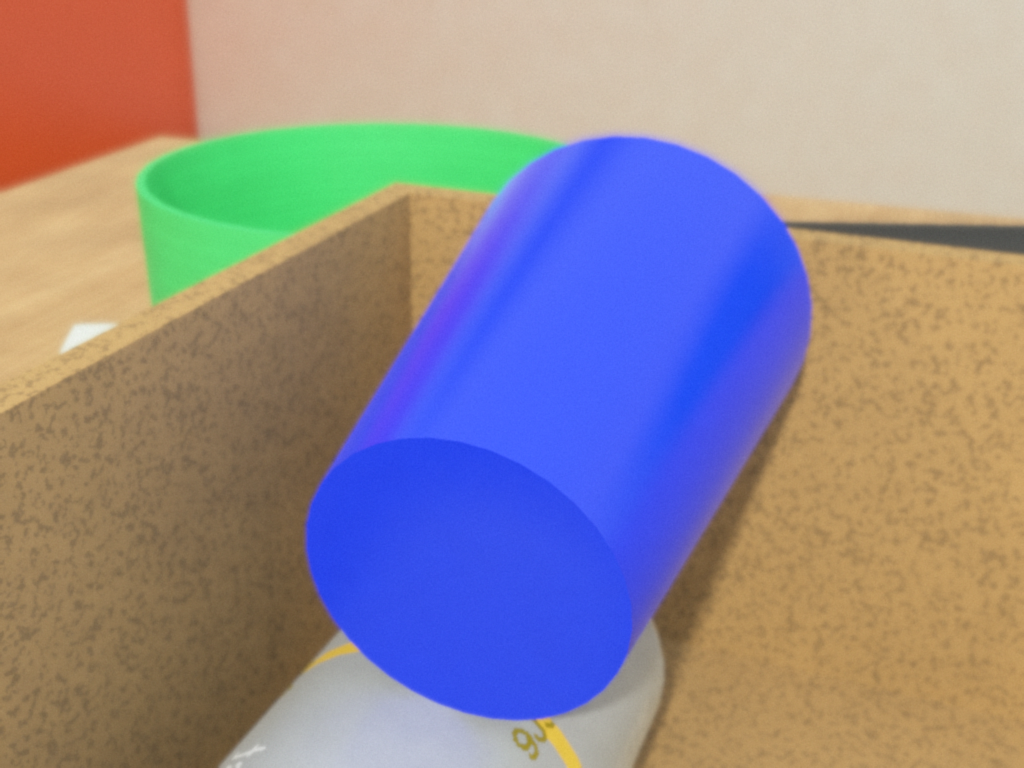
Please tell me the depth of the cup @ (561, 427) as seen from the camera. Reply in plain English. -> Maybe 7.2 inches.
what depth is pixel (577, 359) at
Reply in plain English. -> Roughly 7.7 inches.
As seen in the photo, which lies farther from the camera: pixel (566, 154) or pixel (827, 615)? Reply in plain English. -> It's pixel (827, 615).
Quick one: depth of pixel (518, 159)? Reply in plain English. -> About 19.8 inches from the camera.
